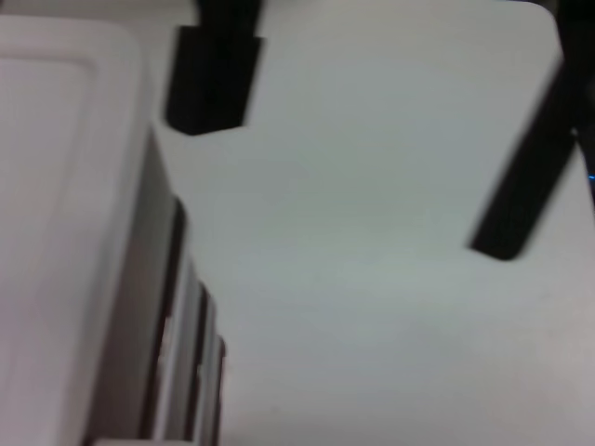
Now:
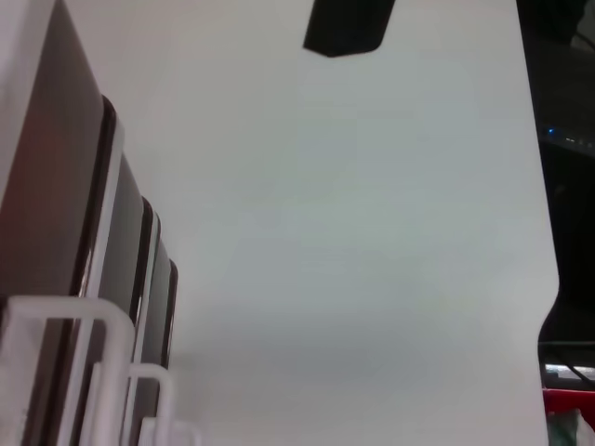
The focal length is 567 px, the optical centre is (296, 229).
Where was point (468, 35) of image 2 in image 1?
[522, 95]
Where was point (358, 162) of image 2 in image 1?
[417, 228]
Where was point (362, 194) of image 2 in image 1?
[423, 262]
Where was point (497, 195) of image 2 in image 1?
[565, 261]
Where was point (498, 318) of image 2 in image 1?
[576, 394]
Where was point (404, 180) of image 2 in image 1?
[467, 247]
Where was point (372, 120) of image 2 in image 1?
[429, 184]
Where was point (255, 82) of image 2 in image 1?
[310, 149]
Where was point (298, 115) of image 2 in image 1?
[355, 181]
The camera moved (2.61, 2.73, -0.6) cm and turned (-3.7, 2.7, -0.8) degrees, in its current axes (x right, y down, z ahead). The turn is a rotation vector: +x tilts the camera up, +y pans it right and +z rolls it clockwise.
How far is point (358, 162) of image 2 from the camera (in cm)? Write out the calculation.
In image 1: (417, 228)
Lens distortion: small
With the camera's turn undone = (417, 228) rotated by (3.7, -2.7, 0.8) degrees = (390, 193)
Shift in x = 390 - 358 = 32 px
Pixels from centre = 390 - 296 = 94 px
Depth = (focal length × move right - pixels from centre × move ahead) / shift = (567 × 2.61 - 94 × (-0.6)) / 32 = (1479.87 - (-56.4)) / 32 = 1536.27 / 32 = 48.0 cm
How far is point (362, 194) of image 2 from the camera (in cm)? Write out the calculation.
In image 1: (423, 262)
Lens distortion: small
With the camera's turn undone = (423, 262) rotated by (3.7, -2.7, 0.8) degrees = (395, 227)
Shift in x = 395 - 362 = 33 px
Pixels from centre = 395 - 296 = 99 px
Depth = (focal length × move right - pixels from centre × move ahead) / shift = (567 × 2.61 - 99 × (-0.6)) / 33 = (1479.87 - (-59.4)) / 33 = 1539.27 / 33 = 46.6 cm
